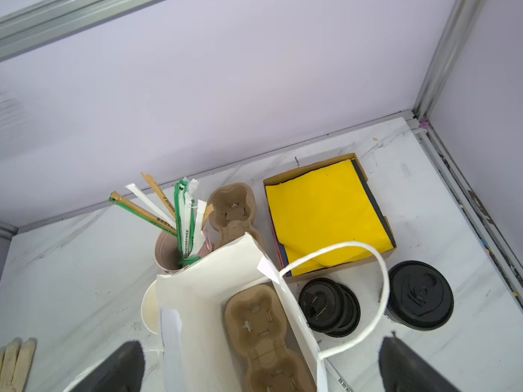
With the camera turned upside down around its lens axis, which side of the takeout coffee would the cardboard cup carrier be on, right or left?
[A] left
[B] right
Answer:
B
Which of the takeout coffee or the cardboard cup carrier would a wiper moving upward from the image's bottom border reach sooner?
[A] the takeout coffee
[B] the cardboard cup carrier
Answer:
B
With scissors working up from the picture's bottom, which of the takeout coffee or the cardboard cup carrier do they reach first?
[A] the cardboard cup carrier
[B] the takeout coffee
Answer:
A
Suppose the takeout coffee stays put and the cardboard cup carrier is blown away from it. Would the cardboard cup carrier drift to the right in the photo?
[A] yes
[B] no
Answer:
B
